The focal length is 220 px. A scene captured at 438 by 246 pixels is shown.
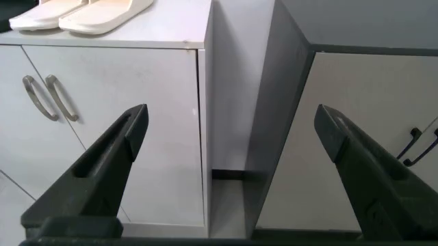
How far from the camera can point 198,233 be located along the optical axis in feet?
2.511

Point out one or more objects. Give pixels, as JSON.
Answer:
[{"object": "handles", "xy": [59, 99]}, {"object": "cream slippers", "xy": [81, 13]}]
